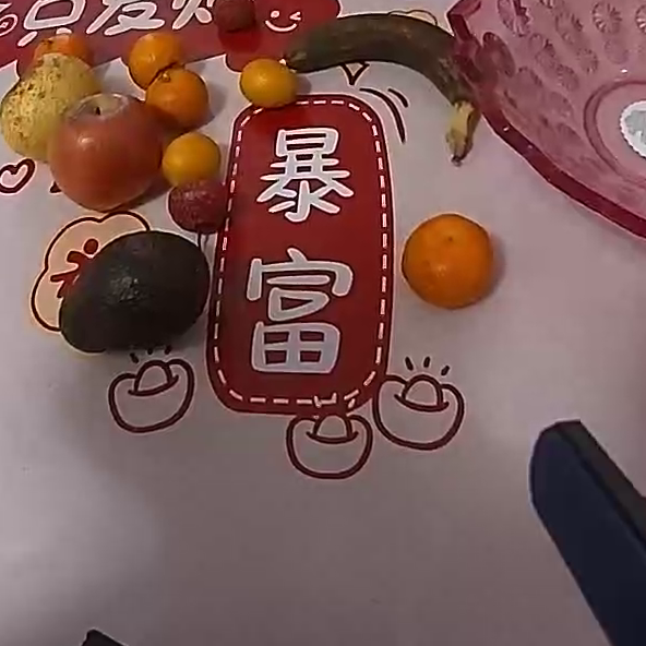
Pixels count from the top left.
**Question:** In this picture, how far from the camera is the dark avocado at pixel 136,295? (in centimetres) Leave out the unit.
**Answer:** 31.1

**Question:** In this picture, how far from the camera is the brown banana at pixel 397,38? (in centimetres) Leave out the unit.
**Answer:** 40.7

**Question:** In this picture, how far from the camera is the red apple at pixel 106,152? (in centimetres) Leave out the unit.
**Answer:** 36.3

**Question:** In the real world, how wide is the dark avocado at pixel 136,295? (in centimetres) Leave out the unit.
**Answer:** 7.2

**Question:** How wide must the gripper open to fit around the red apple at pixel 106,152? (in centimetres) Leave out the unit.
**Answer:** 6.5

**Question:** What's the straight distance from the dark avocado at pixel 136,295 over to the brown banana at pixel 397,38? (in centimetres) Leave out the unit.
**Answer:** 23.3

